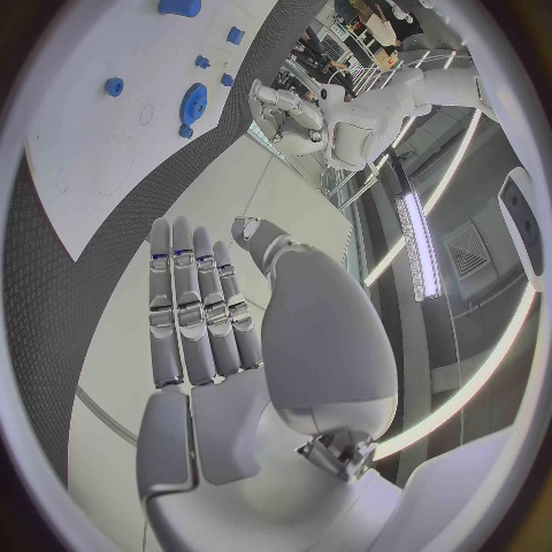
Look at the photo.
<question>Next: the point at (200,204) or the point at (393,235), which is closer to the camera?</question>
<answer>The point at (200,204) is closer.</answer>
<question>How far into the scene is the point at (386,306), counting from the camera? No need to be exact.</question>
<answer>That's 2.0 m.</answer>
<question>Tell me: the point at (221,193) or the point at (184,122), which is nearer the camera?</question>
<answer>Closer: the point at (184,122)</answer>
